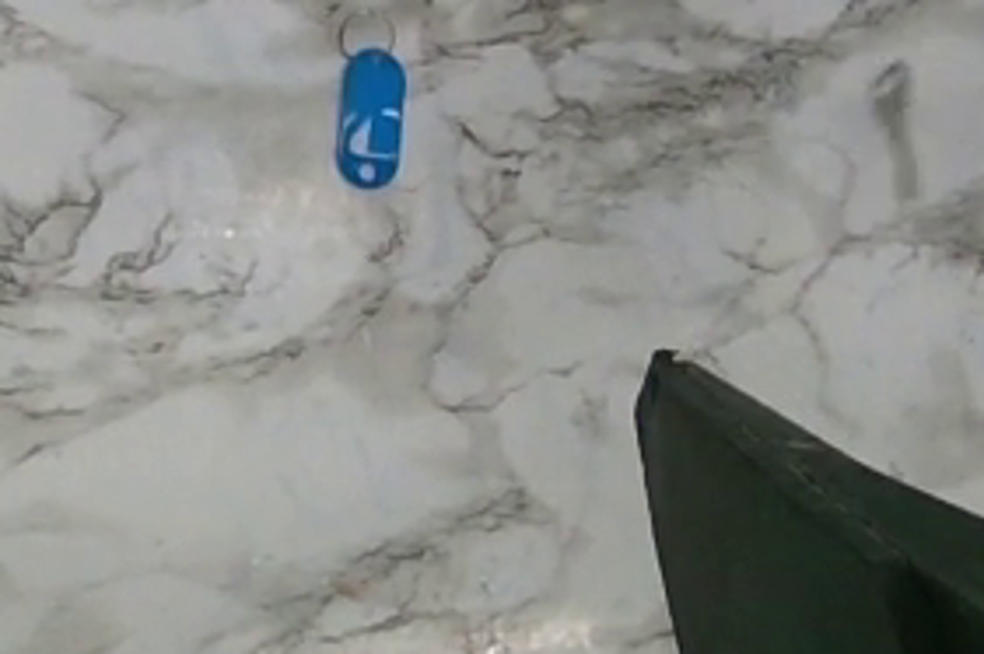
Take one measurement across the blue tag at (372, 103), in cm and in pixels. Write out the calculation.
True size ≈ 4.7 cm
Opposite edges: (367, 187), (376, 51)
Apparent size = sqrt((376 - 367)^2 + (187 - 51)^2) = 136 px
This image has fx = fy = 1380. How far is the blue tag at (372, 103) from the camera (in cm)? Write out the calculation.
Distance from the camera = focal length * true size / apparent size = 1380 * 4.7 / 136 = 47.7 cm
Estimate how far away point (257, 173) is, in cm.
46.2
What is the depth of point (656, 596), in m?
0.487
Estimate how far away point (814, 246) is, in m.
0.523
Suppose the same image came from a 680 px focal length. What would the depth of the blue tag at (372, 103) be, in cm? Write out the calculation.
Distance from the camera = focal length * true size / apparent size = 680 * 4.7 / 136 = 23.5 cm
